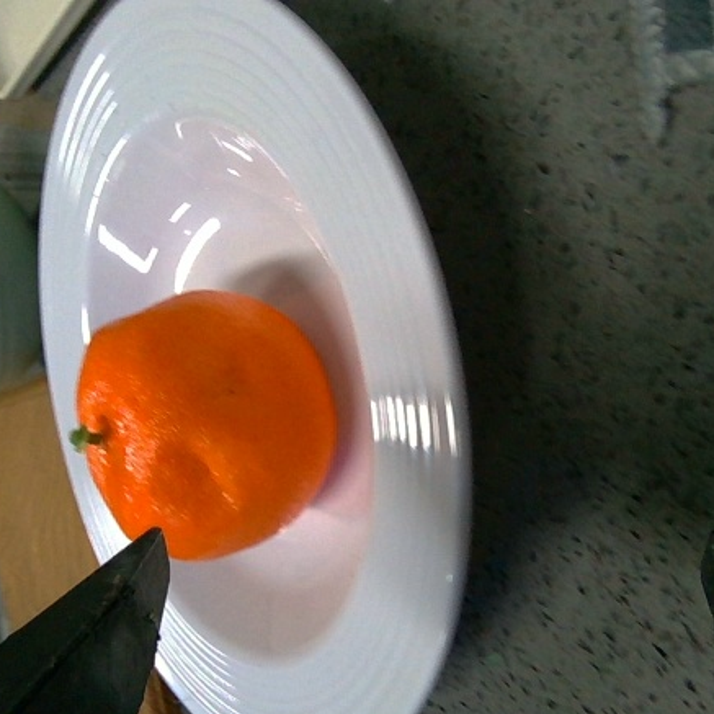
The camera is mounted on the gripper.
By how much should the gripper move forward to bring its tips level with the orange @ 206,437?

Something like 0.048 m.

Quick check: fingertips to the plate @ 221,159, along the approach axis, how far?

About 0.113 m along the axis.

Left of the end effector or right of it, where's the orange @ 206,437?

Pretty sure it's left.

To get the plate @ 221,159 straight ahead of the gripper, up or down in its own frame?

It's up.

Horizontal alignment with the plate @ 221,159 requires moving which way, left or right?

left

